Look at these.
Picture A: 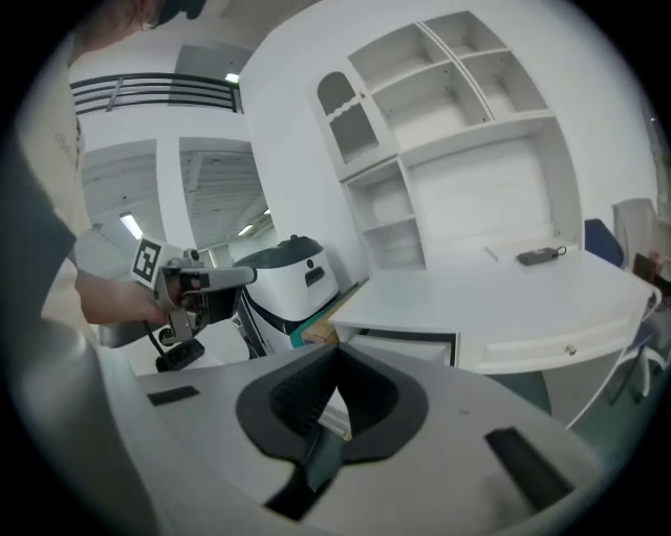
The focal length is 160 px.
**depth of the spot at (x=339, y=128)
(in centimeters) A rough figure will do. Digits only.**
62

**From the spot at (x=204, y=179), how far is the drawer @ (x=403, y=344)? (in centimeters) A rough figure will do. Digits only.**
324

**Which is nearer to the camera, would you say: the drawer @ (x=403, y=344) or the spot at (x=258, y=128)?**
drawer @ (x=403, y=344)

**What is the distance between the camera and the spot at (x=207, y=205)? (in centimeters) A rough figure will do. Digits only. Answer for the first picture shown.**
276

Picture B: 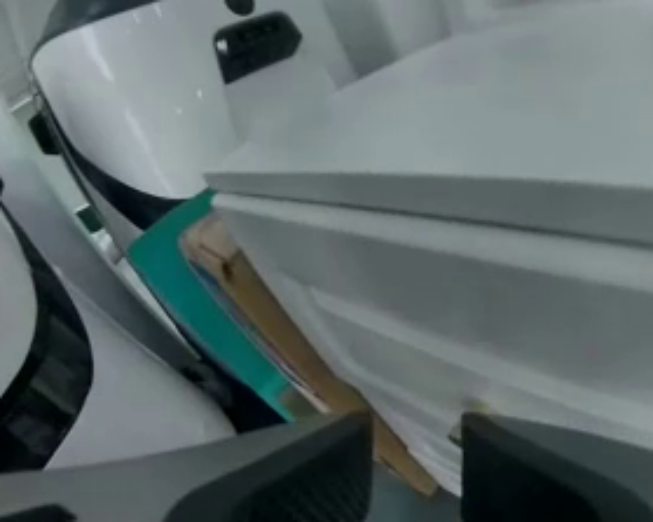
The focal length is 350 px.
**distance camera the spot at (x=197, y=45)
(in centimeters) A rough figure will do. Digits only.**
47

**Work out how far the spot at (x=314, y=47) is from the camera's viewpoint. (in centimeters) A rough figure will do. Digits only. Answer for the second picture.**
60

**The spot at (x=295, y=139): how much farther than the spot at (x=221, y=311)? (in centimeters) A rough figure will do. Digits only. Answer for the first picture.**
84

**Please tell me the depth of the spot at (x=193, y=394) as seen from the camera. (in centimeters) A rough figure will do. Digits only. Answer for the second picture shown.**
72

